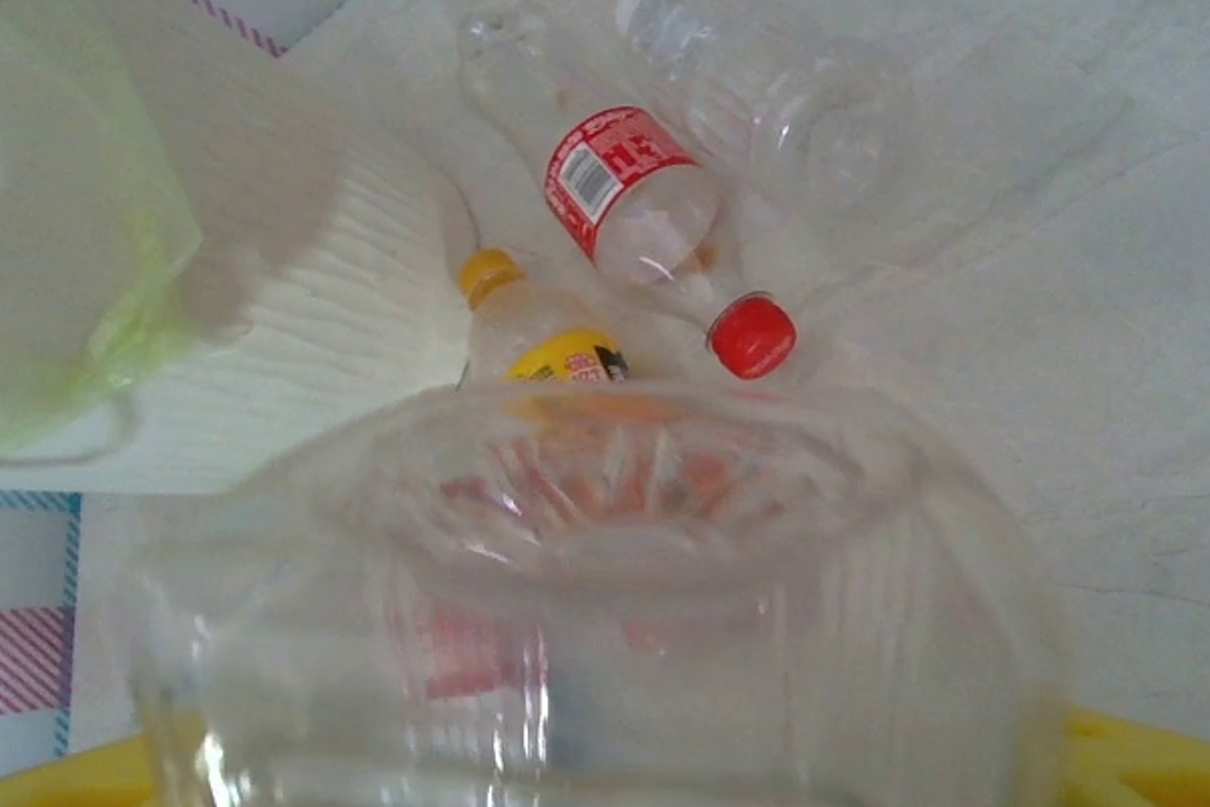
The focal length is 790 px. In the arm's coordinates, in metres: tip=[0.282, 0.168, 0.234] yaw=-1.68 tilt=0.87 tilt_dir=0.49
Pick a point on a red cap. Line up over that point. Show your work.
Red cap: at (755, 336)
Where the gripper would land: (984, 652)
Gap right in the picture: about -0.060 m
Gap up in the picture: about 0.114 m
Picture right, in the arm's axes = (cos(yaw), sin(yaw)) = (cos(-1.68), sin(-1.68)) = (-0.109, -0.994)
Picture up, in the arm's axes = (-sin(yaw), cos(yaw)) = (0.994, -0.109)
Move = gap right * picture right + gap up * picture up = -0.060 * (-0.109, -0.994) + 0.114 * (0.994, -0.109) = (0.120, 0.047) m
Goal = tip + move = (0.282, 0.168) + (0.120, 0.047) = (0.402, 0.215) m
Distance to move = sqrt(0.120^2 + 0.047^2) = 0.129 m
Lined up before the move (within 0.02 m)? 0.129 >= 0.02, so no
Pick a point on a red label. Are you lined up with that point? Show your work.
Red label: at (621, 145)
Where the gripper would land: (984, 652)
Gap right in the picture: about -0.106 m
Gap up in the picture: about 0.201 m
Picture right, in the arm's axes = (cos(yaw), sin(yaw)) = (cos(-1.68), sin(-1.68)) = (-0.109, -0.994)
Picture up, in the arm's axes = (-sin(yaw), cos(yaw)) = (0.994, -0.109)
Move = gap right * picture right + gap up * picture up = -0.106 * (-0.109, -0.994) + 0.201 * (0.994, -0.109) = (0.211, 0.083) m
Goal = tip + move = (0.282, 0.168) + (0.211, 0.083) = (0.493, 0.251) m
Distance to move = sqrt(0.211^2 + 0.083^2) = 0.227 m
Lined up (within 0.02 m)? 0.227 >= 0.02, so no
